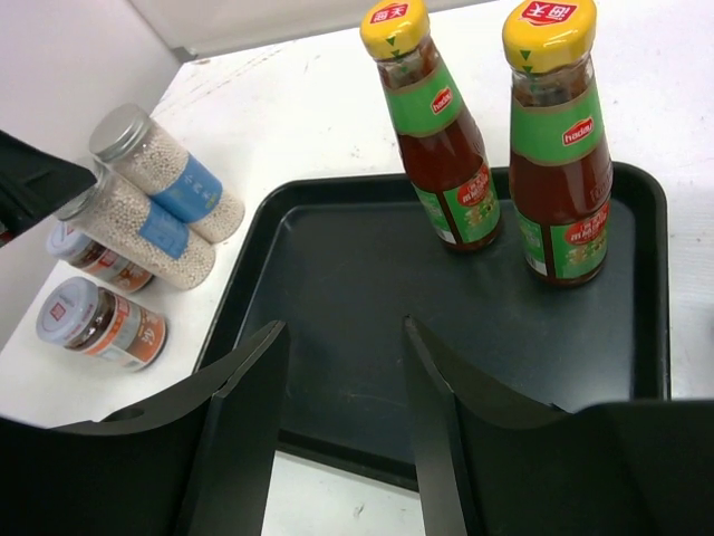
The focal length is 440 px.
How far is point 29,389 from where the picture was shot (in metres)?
0.502

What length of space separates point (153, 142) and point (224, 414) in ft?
1.198

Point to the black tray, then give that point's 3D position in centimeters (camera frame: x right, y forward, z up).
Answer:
(334, 258), at (-2.3, 40.2, 1.2)

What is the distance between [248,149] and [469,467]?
20.89 inches

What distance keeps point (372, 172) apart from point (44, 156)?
0.876 feet

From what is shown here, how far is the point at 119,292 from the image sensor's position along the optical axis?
0.512 meters

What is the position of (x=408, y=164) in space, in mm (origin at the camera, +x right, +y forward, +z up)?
(31, 275, 67)

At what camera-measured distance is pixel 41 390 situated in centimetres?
49.1

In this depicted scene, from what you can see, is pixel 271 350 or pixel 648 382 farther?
pixel 648 382

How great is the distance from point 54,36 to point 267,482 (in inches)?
30.62

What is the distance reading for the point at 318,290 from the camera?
39.2cm

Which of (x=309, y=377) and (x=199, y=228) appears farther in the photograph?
(x=199, y=228)

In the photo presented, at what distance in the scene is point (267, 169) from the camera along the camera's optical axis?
504mm

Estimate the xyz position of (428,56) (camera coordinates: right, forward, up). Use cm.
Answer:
(3.5, 21.7, 10.7)

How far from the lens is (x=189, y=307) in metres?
0.452

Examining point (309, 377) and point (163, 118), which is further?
point (163, 118)

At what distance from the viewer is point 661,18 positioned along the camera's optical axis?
0.375 meters

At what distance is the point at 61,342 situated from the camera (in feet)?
1.209
